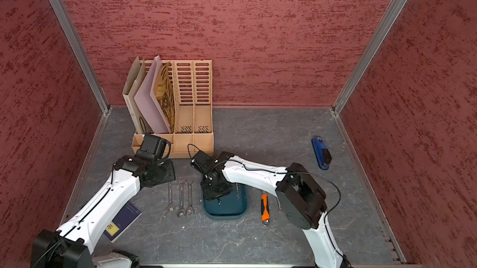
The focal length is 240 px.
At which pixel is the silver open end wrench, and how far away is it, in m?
(190, 209), 0.897 m
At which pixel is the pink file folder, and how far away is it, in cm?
(148, 105), 93.4 cm
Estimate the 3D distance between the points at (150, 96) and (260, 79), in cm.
54.2
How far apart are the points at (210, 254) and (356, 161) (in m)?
0.759
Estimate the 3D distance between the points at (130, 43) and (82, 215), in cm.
75.0
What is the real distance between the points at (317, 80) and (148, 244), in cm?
99.7
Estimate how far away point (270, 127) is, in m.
1.150
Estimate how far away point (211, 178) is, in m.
0.695
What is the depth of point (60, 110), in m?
0.903
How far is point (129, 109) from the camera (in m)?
0.898
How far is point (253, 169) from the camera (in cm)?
61.4
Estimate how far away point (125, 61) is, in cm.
106.3
